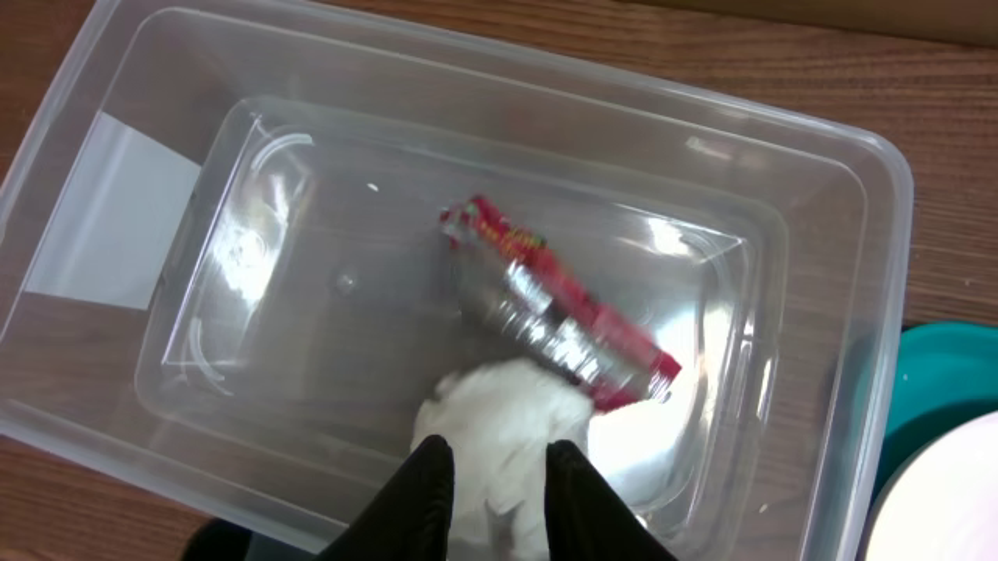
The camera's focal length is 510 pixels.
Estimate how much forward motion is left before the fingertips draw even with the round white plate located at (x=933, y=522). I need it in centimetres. Around 9.1 centimetres to go.
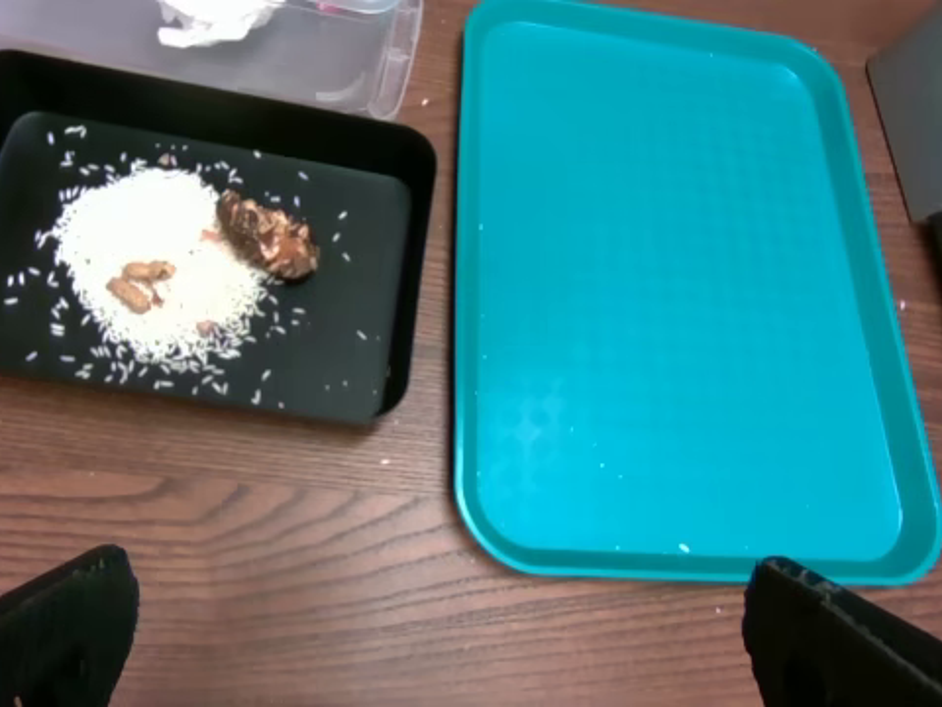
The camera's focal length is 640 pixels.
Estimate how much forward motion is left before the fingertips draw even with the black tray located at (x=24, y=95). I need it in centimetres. Around 33.4 centimetres to go.
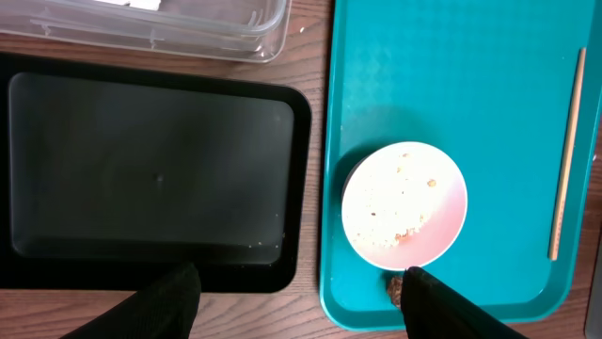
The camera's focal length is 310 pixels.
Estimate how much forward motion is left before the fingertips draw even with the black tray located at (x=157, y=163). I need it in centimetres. Around 18.6 centimetres to go.
